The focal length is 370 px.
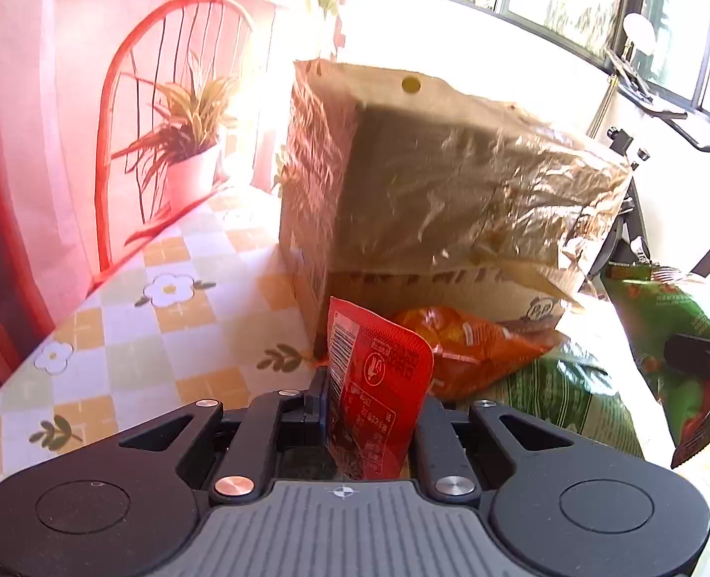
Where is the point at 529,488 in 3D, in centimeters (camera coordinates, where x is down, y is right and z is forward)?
(3.6, 3.2, 5.6)

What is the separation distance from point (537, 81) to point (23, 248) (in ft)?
5.52

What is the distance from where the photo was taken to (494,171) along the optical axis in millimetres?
235

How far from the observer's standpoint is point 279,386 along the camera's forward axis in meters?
0.29

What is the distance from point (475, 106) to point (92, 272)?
1.417ft

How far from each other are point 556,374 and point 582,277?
0.594 ft

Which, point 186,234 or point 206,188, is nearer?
point 186,234

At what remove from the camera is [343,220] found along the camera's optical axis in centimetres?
23.4

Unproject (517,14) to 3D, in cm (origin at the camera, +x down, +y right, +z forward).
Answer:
(-114.6, 69.4, 115.2)

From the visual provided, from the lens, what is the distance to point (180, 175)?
48.7 cm

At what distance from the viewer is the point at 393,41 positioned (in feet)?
3.54

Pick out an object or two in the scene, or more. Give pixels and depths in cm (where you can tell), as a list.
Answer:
- green-and-white bag (562, 394): 20.4 cm
- orange bag (472, 349): 21.6 cm
- brown paper bag (432, 184): 23.1 cm
- checked tablecloth (116, 329): 29.3 cm
- small red packet (377, 389)

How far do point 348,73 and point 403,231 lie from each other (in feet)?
0.35

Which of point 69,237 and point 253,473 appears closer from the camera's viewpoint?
point 253,473

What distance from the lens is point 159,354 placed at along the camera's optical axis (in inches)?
11.27

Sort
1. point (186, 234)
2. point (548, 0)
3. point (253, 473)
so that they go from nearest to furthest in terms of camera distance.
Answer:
point (253, 473) < point (186, 234) < point (548, 0)

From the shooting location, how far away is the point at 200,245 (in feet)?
1.39

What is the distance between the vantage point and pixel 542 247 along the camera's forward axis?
0.29 m
